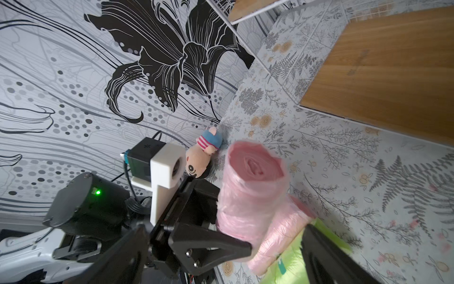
Question: Does the green roll at pixel (286, 271) lie on the left-hand or right-hand side of the gripper?
Answer: Right

Question: Up-down offset from the TCP line to the green roll at pixel (286, 271), per the wrist camera in m? No need to be exact.
Answer: 0.19 m down

Question: Find the depth of the green roll at pixel (286, 271). Report lengths in m. No need to be exact.
Answer: 0.24 m

